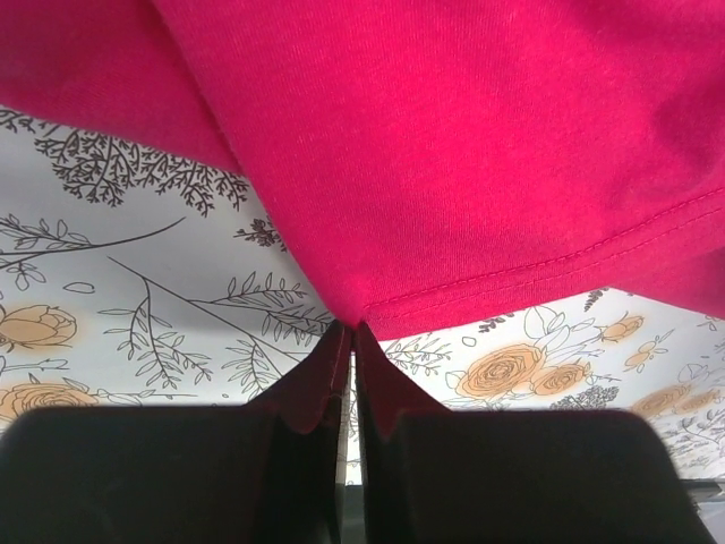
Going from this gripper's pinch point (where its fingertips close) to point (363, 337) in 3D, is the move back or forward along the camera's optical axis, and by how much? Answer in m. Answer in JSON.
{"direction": "back", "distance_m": 0.028}

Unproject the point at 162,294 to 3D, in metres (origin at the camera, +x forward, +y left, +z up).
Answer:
(0.123, 0.053, -0.005)

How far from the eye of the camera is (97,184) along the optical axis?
0.317 feet

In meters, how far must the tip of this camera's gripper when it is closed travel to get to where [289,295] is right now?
0.026

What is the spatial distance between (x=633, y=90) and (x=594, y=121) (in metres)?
0.011

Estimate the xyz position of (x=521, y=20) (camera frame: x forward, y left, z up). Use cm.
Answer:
(8.9, -3.4, 5.2)

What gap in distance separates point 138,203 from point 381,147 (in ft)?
0.188

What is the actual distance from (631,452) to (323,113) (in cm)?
8.1

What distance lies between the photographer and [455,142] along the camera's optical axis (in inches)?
4.16

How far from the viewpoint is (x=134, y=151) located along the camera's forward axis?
0.094m

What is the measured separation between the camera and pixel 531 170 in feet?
0.380

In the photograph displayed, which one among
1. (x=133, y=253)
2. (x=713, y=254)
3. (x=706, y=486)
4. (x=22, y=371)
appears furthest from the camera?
(x=706, y=486)

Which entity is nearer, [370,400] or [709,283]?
[370,400]

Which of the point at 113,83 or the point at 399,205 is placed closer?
the point at 113,83

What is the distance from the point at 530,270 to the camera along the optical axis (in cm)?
14.1

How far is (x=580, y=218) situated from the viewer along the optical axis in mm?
131

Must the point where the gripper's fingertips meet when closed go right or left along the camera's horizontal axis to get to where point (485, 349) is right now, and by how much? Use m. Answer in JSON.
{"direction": "right", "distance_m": 0.055}

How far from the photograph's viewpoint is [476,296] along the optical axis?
0.143 meters

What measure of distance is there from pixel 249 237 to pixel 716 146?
4.98 inches

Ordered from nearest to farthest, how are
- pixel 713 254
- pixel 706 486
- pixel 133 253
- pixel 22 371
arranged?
pixel 133 253 → pixel 22 371 → pixel 713 254 → pixel 706 486

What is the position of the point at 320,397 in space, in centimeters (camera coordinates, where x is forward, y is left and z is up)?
(8.1, 0.6, -2.2)

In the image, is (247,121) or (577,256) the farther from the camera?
(577,256)

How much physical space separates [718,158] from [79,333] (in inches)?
7.29

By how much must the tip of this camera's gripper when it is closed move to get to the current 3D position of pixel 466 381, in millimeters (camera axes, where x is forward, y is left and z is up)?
(47, -51, -29)

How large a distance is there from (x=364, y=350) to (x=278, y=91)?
62mm

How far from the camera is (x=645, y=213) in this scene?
136 millimetres

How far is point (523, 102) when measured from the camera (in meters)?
0.102
